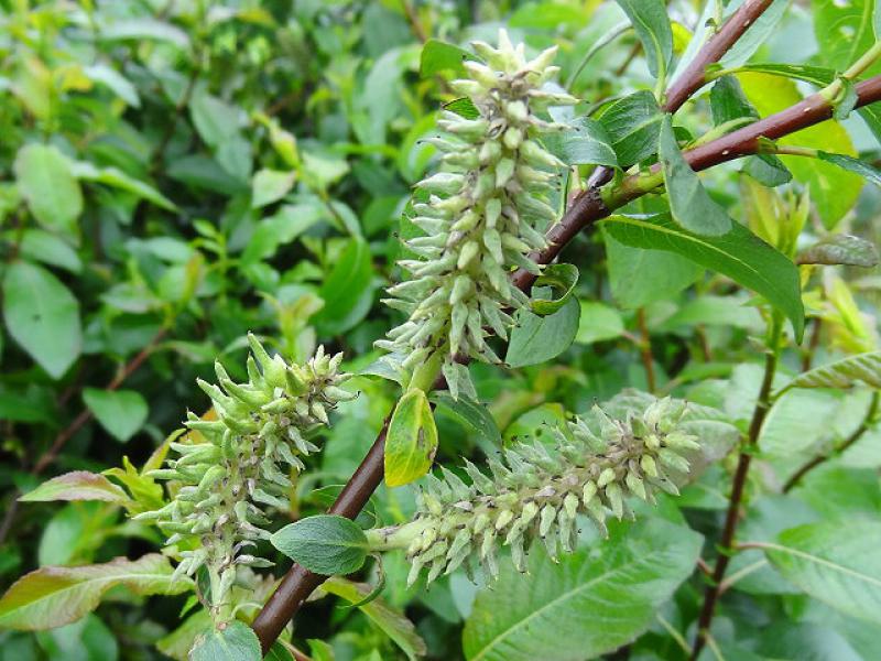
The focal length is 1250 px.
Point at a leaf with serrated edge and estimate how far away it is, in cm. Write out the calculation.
Pixel: (77, 489)
Opposite edges: (19, 498), (124, 491)
Span in the image = √((124 − 19)² + (498 − 491)²) = 105 px
Real span ≈ 2.0 cm
Depth = focal length × real span ÷ span in the image = 1250 × 2.0 ÷ 105 = 23.8 cm
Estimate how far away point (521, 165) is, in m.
0.183
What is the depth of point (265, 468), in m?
0.202
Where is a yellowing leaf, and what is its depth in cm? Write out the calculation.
Pixel: (410, 440)
Opposite edges: (402, 484), (419, 389)
Span in the image = √((419 − 402)² + (484 − 389)²) = 97 px
Real span ≈ 1.5 cm
Depth = focal length × real span ÷ span in the image = 1250 × 1.5 ÷ 97 = 19.3 cm
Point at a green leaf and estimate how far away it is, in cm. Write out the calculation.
Pixel: (721, 259)
Opposite edges: (611, 217), (801, 294)
Span in the image = √((801 − 611)² + (294 − 217)²) = 205 px
Real span ≈ 3.5 cm
Depth = focal length × real span ÷ span in the image = 1250 × 3.5 ÷ 205 = 21.3 cm
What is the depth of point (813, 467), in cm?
33.5
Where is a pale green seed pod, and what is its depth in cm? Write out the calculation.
Pixel: (479, 213)
Opposite edges: (406, 378), (522, 47)
Span in the image = √((522 − 406)² + (378 − 47)²) = 351 px
Real span ≈ 5.2 cm
Depth = focal length × real span ÷ span in the image = 1250 × 5.2 ÷ 351 = 18.5 cm
